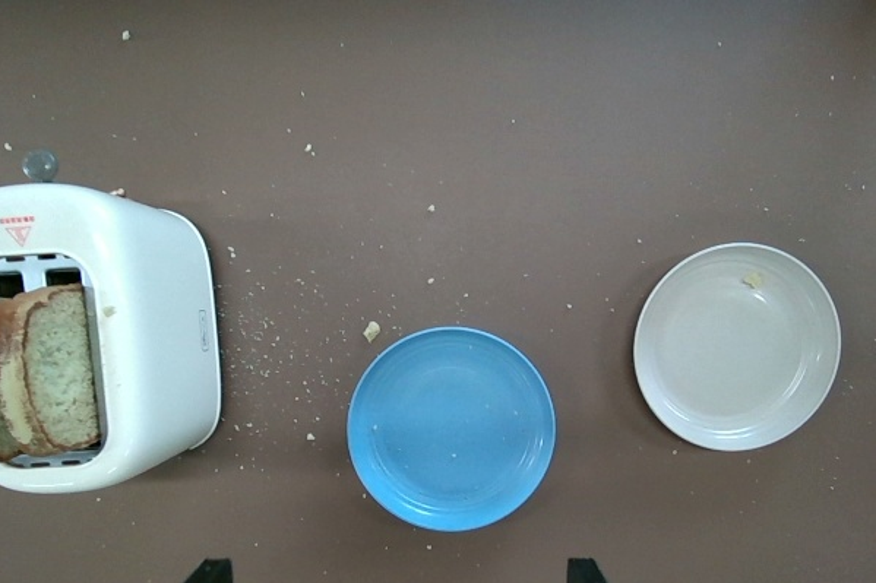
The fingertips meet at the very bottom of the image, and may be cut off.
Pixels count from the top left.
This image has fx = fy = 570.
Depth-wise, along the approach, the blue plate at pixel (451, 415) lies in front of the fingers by 39 centimetres.
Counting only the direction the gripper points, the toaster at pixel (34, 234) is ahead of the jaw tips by 24 centimetres.
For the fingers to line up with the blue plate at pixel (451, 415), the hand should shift 2 centimetres right.
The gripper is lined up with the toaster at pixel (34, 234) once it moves 27 centimetres left and 13 centimetres up.
